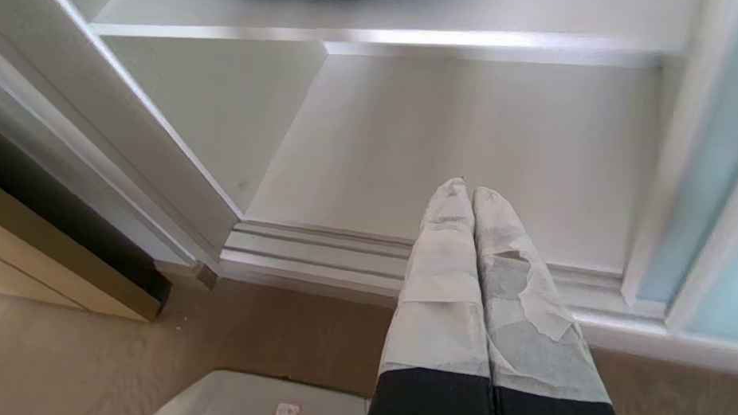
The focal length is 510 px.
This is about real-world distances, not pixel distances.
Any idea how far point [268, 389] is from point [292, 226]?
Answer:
415 mm.
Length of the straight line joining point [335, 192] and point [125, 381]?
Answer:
526 mm.
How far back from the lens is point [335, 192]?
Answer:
1020 mm.
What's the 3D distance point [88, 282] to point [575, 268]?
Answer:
820 mm.
